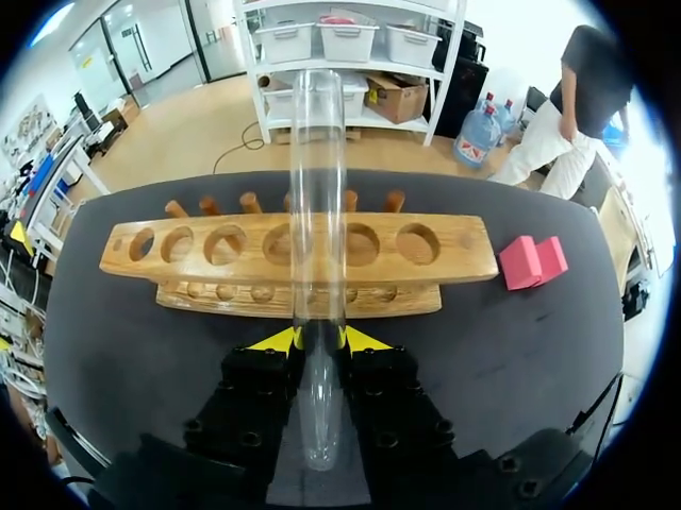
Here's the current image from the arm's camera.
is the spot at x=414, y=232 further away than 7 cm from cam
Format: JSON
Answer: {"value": true}
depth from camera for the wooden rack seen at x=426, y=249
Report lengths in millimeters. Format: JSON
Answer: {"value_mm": 102}
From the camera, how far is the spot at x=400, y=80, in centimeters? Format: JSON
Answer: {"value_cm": 107.6}
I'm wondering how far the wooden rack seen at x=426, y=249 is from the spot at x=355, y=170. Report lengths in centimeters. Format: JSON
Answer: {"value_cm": 15.9}
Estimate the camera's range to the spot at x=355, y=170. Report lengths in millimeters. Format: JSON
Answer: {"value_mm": 235}
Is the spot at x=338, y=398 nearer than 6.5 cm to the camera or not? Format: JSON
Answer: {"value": false}
